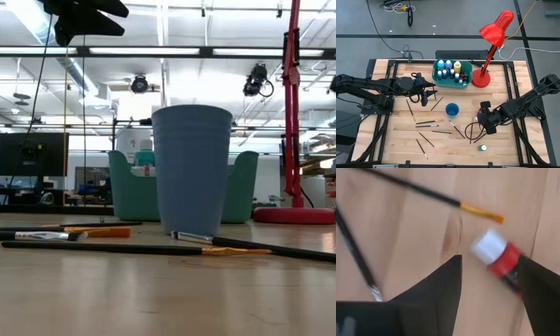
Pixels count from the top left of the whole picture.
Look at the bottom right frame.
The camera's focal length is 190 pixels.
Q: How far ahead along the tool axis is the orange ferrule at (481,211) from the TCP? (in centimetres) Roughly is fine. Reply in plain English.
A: The orange ferrule at (481,211) lies ahead of the gripper tips, along the gripper axis, by 8 centimetres.
